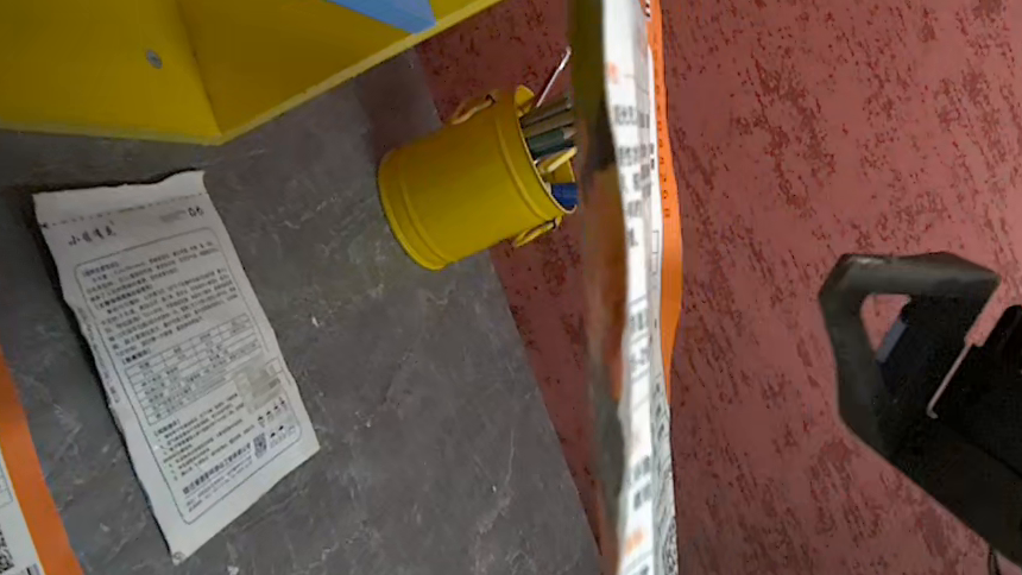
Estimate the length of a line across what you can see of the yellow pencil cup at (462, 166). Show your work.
True span ~ 8.9 cm
Edge pixels: (449, 121), (487, 248)
Span in pixels = sqrt((487 - 449)**2 + (248 - 121)**2) = 133 px
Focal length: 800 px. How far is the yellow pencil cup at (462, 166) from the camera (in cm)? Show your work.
Depth = focal length * true span / span in pixels = 800 * 8.9 / 133 = 53.5 cm
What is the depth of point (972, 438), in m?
0.256
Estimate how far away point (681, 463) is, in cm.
75.6
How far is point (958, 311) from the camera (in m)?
0.251
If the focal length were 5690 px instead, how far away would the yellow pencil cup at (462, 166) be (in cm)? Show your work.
Depth = focal length * true span / span in pixels = 5690 * 8.9 / 133 = 380.8 cm
